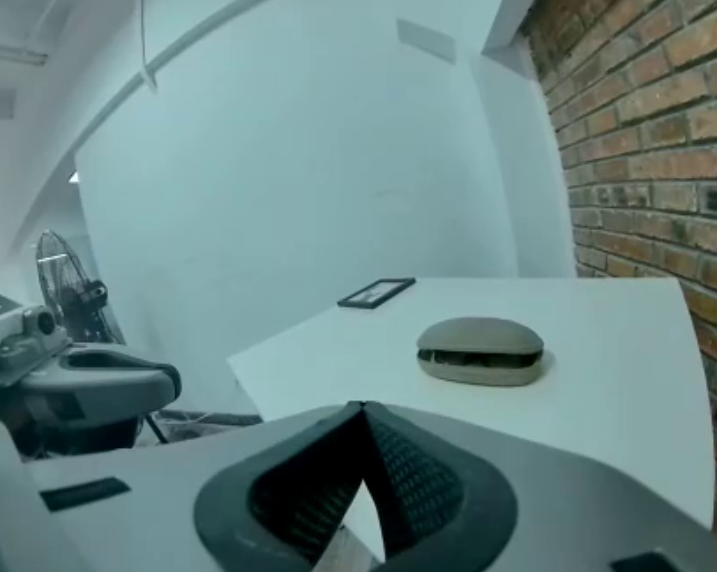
depth from camera for the case located at (479,350)
Report lengths in inches.
Answer:
11.8
Could you estimate how far the spot at pixel (444,230) is from the camera? Report lengths in inches.
Answer:
36.0
What's the depth to the spot at pixel (403,232)? Report lengths in inches.
Answer:
37.4
